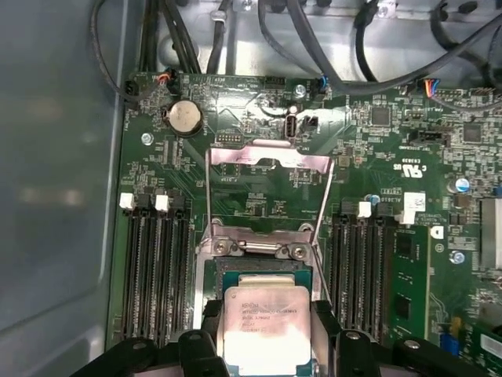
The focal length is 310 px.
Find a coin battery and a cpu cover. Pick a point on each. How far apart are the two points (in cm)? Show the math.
Coin battery: at (184, 117), depth ≈ 19.1 cm
Cpu cover: at (271, 155), depth ≈ 14.7 cm
Offset across the image ≈ 5.7 cm
Depth offset = 19.1 − 14.7 = 4.4 cm
Straight-line distance = √(offset across the image² + depth offset²) = √(5.7² + 4.4²) = 7.2 cm
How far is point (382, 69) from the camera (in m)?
0.21
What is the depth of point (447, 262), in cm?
18.8
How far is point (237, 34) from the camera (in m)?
0.21
